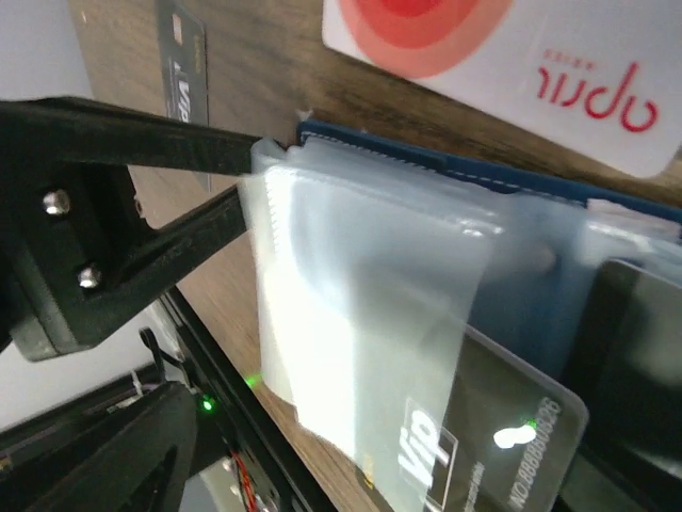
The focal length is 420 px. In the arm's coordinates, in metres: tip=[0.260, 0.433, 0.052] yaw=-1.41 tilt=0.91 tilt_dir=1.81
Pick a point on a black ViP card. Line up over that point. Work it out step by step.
Black ViP card: pixel (181, 31)
Going straight down, the gripper lands at: (376, 387)
Error right in the picture ≈ -0.155 m
Error up in the picture ≈ 0.076 m
Picture right, in the arm's axes = (cos(yaw), sin(yaw)) = (cos(-1.41), sin(-1.41)) = (0.160, -0.987)
Picture up, in the arm's axes = (-sin(yaw), cos(yaw)) = (0.987, 0.160)
Move = error right · picture right + error up · picture up = -0.155 · (0.160, -0.987) + 0.076 · (0.987, 0.160) = (0.050, 0.165) m
Target = tip + move = (0.260, 0.433) + (0.050, 0.165) = (0.310, 0.598) m
Length of the move = √(0.050² + 0.165²) = 0.172 m
Already lined up (within 0.02 m)? 0.172 ≥ 0.02, so no
